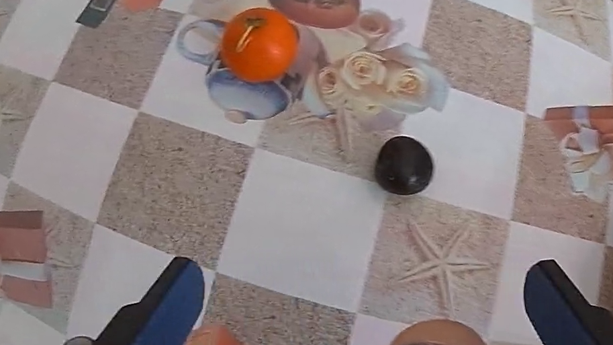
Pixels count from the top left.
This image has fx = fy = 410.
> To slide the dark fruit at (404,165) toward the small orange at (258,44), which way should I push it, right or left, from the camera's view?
left
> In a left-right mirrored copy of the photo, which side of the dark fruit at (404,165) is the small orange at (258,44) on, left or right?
right
